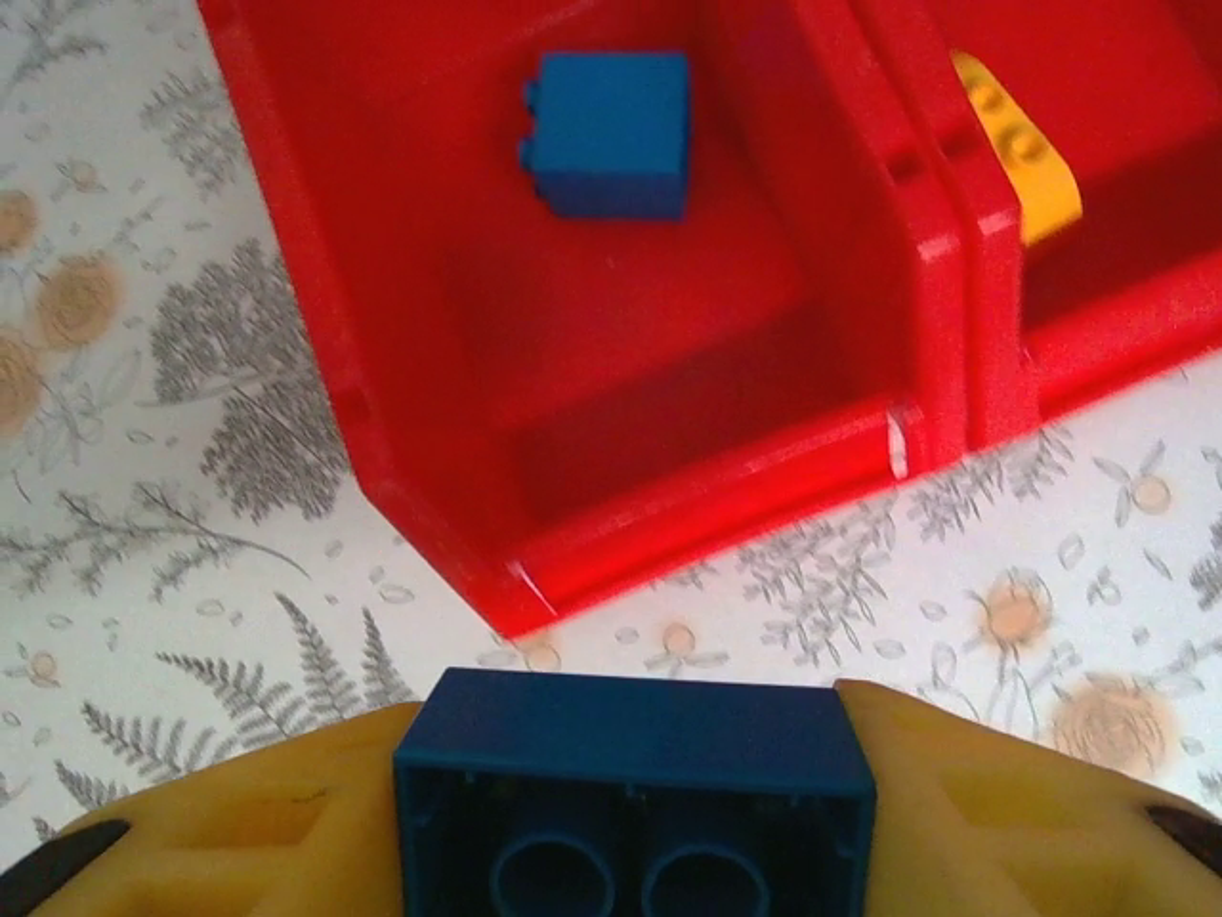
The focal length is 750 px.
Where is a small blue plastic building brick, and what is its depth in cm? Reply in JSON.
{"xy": [604, 153], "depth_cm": 18.8}
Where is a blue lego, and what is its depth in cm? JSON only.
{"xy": [558, 793], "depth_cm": 7.3}
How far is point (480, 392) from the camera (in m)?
0.215
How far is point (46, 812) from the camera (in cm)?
22.8
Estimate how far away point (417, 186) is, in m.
0.225
